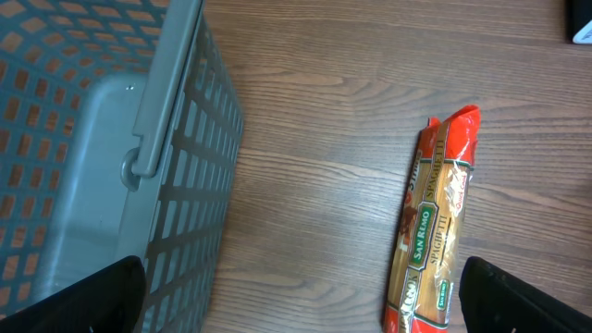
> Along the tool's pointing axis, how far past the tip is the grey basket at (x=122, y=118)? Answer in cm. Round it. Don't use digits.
Thirty-six centimetres.
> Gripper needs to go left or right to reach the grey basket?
Left.
